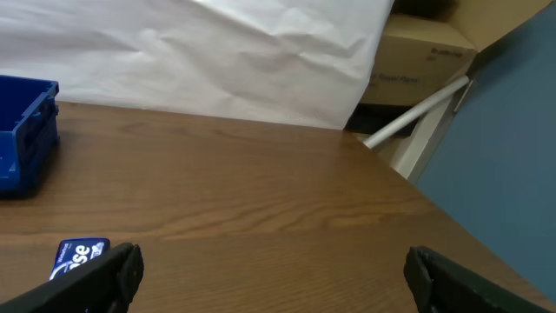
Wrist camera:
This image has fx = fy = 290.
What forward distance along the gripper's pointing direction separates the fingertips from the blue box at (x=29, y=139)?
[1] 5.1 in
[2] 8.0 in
[2] 8.0 in
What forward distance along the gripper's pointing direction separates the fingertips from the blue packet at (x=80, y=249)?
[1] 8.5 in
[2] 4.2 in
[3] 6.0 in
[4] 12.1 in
[2] 4.2 in
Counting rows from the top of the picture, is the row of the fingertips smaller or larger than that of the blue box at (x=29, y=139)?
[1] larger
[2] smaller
[1] larger
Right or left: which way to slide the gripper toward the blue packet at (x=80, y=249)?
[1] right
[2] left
[2] left
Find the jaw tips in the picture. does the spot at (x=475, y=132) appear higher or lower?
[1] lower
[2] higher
[2] higher
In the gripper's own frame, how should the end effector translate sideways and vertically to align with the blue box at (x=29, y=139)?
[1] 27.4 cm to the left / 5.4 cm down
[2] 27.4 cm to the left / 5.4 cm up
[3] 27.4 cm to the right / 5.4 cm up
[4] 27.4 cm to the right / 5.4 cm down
[1] 27.4 cm to the left / 5.4 cm down
